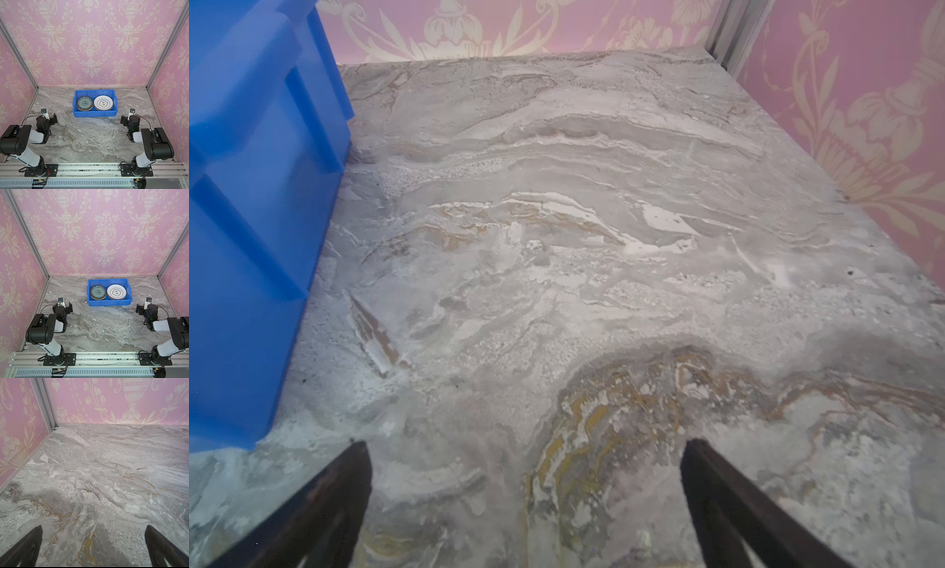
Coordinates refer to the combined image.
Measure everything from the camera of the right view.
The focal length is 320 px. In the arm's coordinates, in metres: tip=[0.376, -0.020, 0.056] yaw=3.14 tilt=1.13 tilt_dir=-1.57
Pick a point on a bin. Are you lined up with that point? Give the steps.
Bin: pixel (192, 221)
Spot straight below the gripper: (522, 482)
Error right in the image ~ -0.106 m
Error up in the image ~ 0.059 m
Image right, in the arm's axes = (cos(yaw), sin(yaw)) = (cos(3.14), sin(3.14)) = (-1.000, 0.002)
Image up, in the arm's axes = (-sin(yaw), cos(yaw)) = (-0.002, -1.000)
Move = error right * image right + error up * image up = -0.106 * (-1.000, 0.002) + 0.059 * (-0.002, -1.000) = (0.106, -0.059) m
New position = tip + move = (0.376, -0.020) + (0.106, -0.059) = (0.482, -0.079) m
Distance to move = sqrt(0.106**2 + (-0.059)**2) = 0.121 m
Lined up (within 0.02 m)? 0.121 >= 0.02, so no
